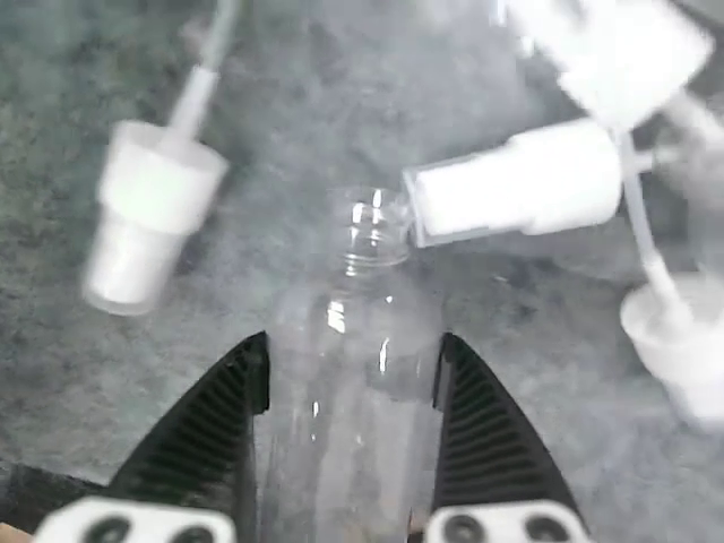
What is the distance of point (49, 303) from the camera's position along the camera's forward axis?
146 millimetres

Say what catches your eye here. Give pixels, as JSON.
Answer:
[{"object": "clear bottle", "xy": [364, 284]}]

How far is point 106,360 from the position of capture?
15.4 cm

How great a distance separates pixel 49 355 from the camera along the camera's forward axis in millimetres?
152

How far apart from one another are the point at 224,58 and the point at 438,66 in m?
0.052

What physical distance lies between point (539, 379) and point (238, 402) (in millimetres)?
96

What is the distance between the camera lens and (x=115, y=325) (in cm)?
15.0

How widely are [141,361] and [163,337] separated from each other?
11 mm

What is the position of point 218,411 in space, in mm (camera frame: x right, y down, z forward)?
(-31, 28, 104)

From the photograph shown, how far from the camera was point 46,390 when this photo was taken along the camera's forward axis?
15.8 centimetres

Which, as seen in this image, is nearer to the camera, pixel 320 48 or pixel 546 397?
pixel 320 48

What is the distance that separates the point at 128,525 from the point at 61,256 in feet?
0.312

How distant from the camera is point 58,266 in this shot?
5.59 inches

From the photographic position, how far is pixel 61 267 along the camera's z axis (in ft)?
0.467

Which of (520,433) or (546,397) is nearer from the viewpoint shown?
(520,433)

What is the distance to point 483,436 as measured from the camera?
0.101m

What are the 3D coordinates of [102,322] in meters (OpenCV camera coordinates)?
(-0.079, 0.015, 0.149)

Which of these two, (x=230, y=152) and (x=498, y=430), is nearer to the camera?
(x=498, y=430)
